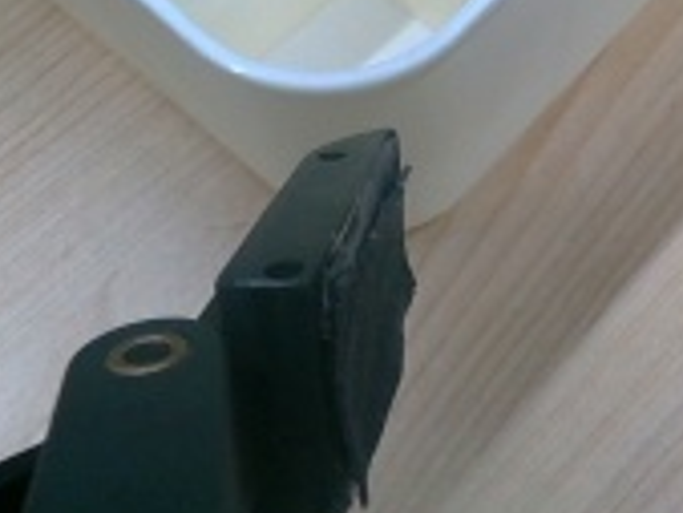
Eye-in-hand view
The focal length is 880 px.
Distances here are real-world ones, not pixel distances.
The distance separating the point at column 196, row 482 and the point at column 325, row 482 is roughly 0.9 inches.
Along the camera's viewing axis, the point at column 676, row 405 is 6.8 inches out.
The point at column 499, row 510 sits 6.8 inches from the camera.
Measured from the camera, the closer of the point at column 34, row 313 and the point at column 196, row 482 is the point at column 196, row 482.
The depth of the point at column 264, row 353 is 3.2 inches.
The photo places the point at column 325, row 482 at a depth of 3.4 inches.
